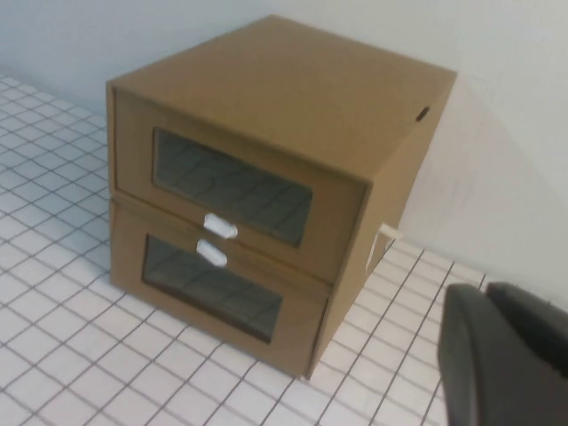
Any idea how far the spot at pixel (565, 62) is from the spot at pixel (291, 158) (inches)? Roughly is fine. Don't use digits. Sixteen inches
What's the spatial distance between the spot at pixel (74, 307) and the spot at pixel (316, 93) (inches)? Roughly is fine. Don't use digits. Fifteen inches
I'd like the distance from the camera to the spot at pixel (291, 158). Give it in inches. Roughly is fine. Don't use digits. Eighteen inches
